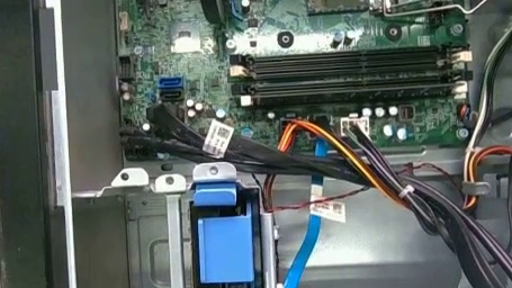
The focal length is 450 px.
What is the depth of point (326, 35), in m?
0.314
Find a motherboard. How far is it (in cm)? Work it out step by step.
Position in the image: (256, 23)
Edges: (119, 28), (467, 28)
Size in the image = 467 - 119 = 348 px
Actual size ≈ 24.4 cm
Depth = focal length · actual size / size in the image = 450 · 24.4 / 348 = 31.6 cm
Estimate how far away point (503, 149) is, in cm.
27.1
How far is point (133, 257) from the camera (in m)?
0.338
